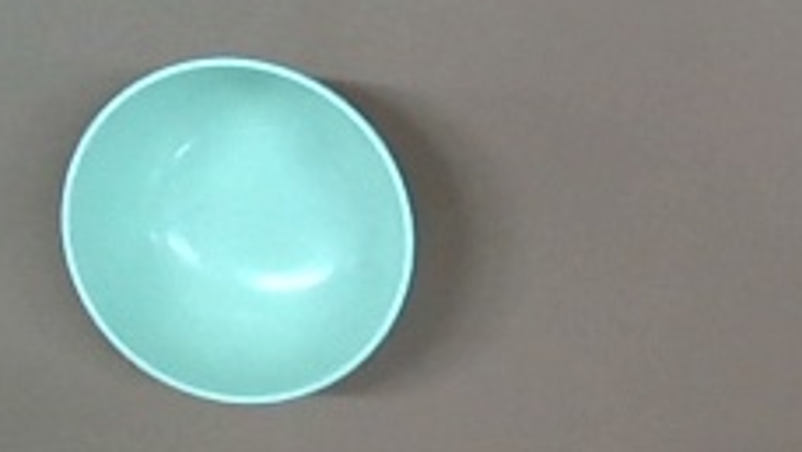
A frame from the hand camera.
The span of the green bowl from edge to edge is 135 millimetres.
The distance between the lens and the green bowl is 570 millimetres.
